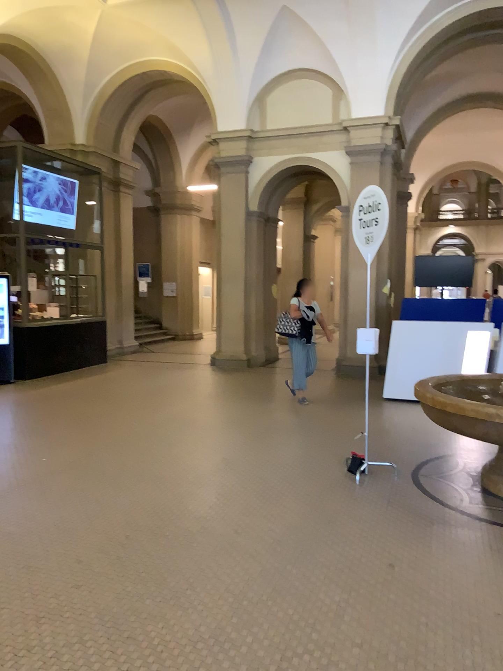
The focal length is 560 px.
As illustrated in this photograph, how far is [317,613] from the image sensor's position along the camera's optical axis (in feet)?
8.96

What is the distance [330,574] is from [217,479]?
1.62 m

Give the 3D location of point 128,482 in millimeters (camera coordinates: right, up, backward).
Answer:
(-975, -1231, -4449)

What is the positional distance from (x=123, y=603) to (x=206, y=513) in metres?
1.13

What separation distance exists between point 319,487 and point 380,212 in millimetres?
2278

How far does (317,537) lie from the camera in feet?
11.6

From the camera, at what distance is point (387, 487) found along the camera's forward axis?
4336mm

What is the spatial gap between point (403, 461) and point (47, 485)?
2.97m

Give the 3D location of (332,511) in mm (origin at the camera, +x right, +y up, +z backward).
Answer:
(580, -1289, -3924)

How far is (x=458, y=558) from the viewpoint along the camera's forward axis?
3.28 meters

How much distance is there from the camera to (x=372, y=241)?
4648 mm

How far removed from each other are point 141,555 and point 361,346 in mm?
2388

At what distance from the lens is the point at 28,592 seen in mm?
2875

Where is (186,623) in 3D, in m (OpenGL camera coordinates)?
(-0.30, -1.40, -2.63)

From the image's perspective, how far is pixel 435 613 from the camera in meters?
2.73

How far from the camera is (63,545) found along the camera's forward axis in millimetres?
3387

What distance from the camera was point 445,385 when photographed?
172 inches
